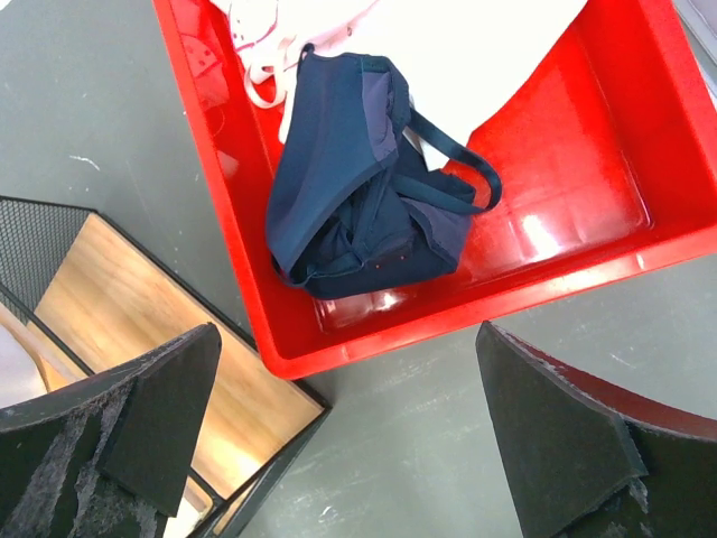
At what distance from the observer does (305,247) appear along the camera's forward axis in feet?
0.997

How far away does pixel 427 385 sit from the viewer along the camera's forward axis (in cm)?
34.0

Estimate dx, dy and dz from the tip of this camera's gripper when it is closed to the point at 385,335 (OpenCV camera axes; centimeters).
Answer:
(2.0, 1.8, 11.8)

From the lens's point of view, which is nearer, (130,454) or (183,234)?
(130,454)

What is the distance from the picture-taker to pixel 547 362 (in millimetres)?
106

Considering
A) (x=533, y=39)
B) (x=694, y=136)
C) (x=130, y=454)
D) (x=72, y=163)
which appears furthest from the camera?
(x=72, y=163)

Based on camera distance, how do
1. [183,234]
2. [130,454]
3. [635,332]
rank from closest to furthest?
[130,454], [635,332], [183,234]

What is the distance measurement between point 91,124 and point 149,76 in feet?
0.259

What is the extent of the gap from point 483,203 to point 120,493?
0.950ft

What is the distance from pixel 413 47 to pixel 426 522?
0.351 metres

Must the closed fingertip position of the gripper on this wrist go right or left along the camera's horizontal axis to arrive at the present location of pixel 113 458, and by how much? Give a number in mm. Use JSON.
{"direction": "left", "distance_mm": 43}

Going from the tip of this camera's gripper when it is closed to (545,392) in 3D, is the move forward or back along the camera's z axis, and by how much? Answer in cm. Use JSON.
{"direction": "back", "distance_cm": 5.1}

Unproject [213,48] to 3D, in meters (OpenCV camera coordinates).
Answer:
(-0.114, -0.176, 0.341)

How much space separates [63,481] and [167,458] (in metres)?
0.041

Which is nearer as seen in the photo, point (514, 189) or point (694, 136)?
point (694, 136)

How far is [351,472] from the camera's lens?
0.357 meters

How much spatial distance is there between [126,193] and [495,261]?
34.3cm

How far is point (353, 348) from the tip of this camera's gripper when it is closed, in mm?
126

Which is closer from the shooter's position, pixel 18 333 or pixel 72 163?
pixel 18 333

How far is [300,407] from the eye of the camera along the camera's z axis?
1.163ft

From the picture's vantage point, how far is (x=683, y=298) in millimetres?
296

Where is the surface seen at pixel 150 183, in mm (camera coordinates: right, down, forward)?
(-195, -84, 410)

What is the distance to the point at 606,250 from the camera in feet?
0.960

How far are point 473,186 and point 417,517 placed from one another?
0.849 feet

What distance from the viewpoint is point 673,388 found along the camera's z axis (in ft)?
0.976

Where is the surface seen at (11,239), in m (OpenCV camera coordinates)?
(-0.286, -0.028, 0.357)

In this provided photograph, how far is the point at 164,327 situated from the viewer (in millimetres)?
388
